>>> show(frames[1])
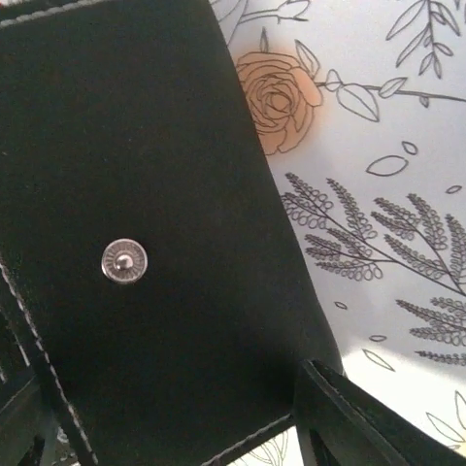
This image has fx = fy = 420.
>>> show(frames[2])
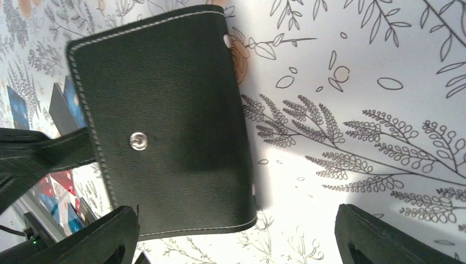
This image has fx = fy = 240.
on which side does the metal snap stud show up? Left.
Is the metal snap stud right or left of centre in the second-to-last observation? Left.
